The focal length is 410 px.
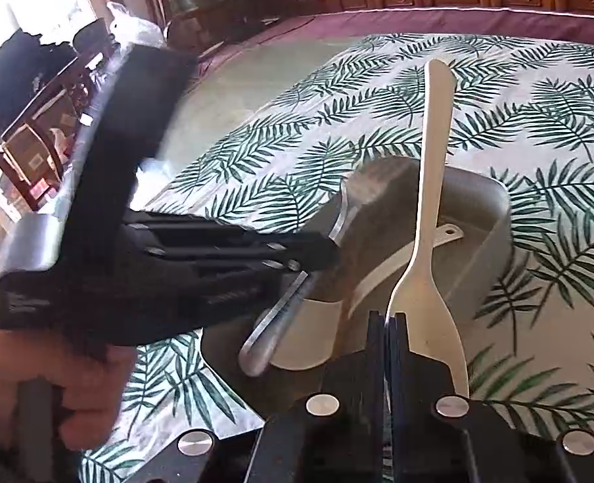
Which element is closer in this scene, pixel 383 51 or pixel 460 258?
pixel 460 258

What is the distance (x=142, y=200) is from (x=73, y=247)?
456 mm

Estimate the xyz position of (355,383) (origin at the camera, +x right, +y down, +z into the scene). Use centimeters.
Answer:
(1.3, 3.4, 9.2)

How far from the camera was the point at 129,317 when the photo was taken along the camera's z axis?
5.18 inches

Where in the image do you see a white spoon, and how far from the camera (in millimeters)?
(322, 315), 265 millimeters

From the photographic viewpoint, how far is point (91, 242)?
0.129 meters

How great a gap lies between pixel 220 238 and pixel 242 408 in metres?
0.122

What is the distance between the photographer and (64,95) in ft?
4.513

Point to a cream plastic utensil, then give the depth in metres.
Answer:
(431,204), 0.142 metres

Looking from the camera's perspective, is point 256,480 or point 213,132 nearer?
point 256,480

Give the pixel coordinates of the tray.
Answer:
(487,236)

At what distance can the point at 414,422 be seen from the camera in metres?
0.077

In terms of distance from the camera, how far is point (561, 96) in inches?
14.66

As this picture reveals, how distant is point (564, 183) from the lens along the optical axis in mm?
286

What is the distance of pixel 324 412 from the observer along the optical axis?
7.9 centimetres

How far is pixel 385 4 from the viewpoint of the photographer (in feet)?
4.385

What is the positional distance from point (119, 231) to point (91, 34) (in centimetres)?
132.2

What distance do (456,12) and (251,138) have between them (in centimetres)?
92.1

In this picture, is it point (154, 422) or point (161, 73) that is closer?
point (161, 73)

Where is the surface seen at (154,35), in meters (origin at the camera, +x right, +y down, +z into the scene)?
(-0.756, -0.984, 1.733)
